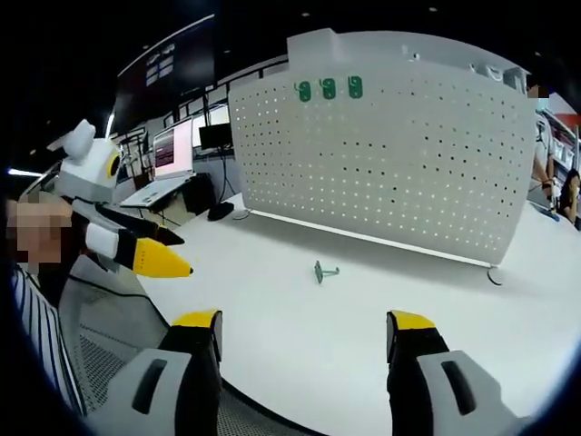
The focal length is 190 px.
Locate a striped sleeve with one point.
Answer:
(36,336)

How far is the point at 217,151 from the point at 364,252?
2899 millimetres

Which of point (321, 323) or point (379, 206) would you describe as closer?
point (321, 323)

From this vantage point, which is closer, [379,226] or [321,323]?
[321,323]

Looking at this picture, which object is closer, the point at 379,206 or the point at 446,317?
the point at 446,317

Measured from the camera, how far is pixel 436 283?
270mm

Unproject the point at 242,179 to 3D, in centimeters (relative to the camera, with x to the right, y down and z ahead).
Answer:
(-17.2, -12.7, 53.1)

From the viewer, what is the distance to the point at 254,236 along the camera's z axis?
0.458 metres

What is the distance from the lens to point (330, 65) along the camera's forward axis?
26.7cm

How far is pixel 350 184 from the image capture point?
0.372 metres

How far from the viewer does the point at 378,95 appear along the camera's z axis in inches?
10.20

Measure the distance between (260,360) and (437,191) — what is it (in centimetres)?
38.8

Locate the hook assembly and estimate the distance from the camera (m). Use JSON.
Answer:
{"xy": [323, 273], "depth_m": 0.332}

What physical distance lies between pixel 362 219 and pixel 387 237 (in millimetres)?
67

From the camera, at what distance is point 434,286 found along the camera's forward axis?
266 mm

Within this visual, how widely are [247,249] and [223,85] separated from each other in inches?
197.43

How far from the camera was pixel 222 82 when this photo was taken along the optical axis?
3.489 m

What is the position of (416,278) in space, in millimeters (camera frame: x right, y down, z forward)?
(205, 99, 291)

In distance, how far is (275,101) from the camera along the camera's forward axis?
0.362 metres
